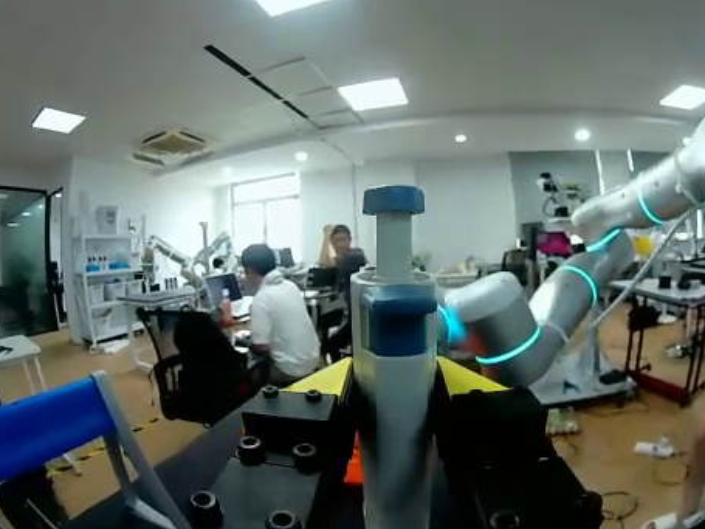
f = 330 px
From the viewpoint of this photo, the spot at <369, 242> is eighteen feet away.
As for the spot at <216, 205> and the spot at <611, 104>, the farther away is the spot at <216, 205>.
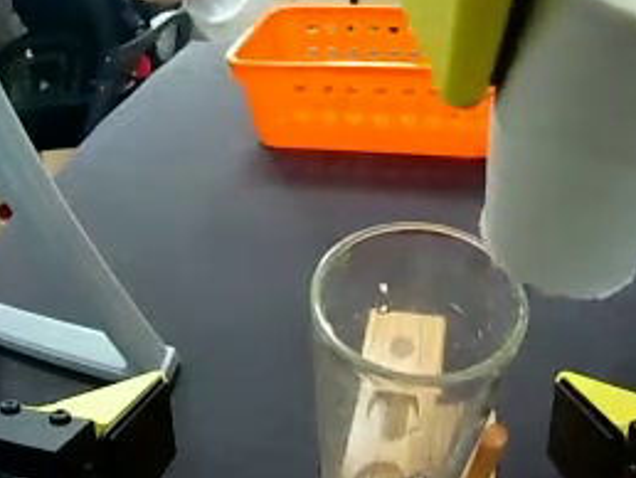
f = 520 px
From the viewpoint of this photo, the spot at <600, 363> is one foot away.
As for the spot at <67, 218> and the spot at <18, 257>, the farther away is the spot at <18, 257>.
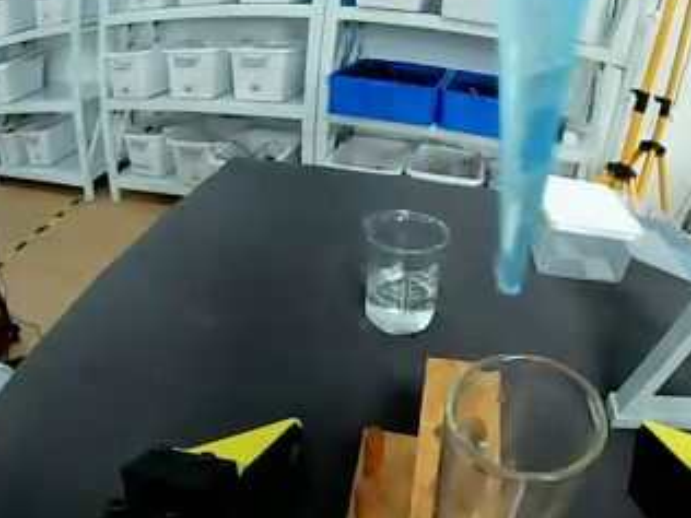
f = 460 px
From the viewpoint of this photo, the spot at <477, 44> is six feet away.
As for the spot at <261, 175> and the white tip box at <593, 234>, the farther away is the spot at <261, 175>.
